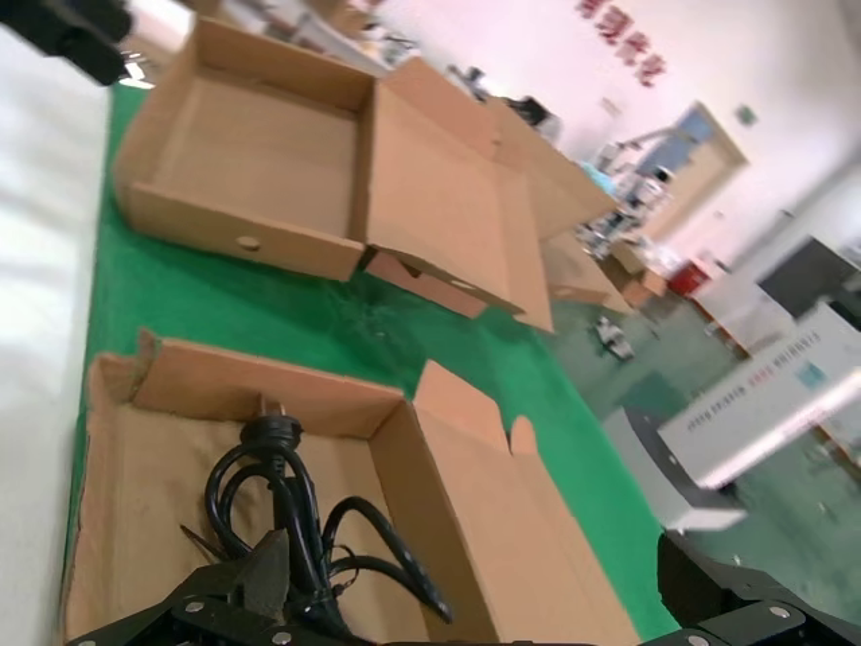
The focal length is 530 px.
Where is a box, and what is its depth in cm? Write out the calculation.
Pixel: (271, 154)
Edges: (135, 120), (528, 200)
Size in the image = sqrt((528 - 135)**2 + (200 - 120)**2) = 401 px
Actual size ~ 42.4 cm
Depth = focal length * actual size / size in the image = 530 * 42.4 / 401 = 56.0 cm
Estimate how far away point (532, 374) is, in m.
0.703
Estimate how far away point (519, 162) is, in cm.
68.3
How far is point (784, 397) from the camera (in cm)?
198.5
